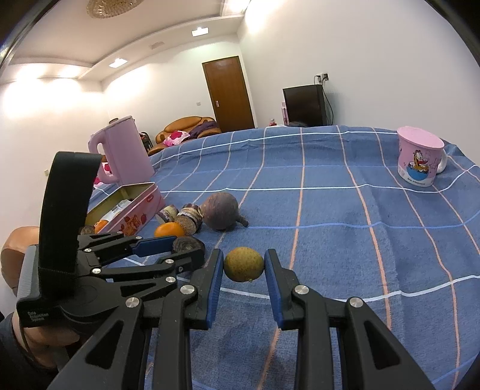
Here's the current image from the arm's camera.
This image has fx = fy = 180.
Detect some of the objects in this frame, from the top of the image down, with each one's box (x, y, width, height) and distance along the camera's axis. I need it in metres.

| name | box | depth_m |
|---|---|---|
| brown wooden door | [203, 56, 52, 76] | 3.636 |
| black television | [283, 85, 46, 42] | 1.520 |
| pink plastic pitcher | [88, 116, 66, 69] | 0.468 |
| brown leather chair | [148, 116, 73, 40] | 3.586 |
| pink pillow | [163, 131, 27, 15] | 3.291 |
| pink rectangular box | [85, 182, 80, 54] | 0.297 |
| purple beetroot | [200, 192, 48, 38] | 0.214 |

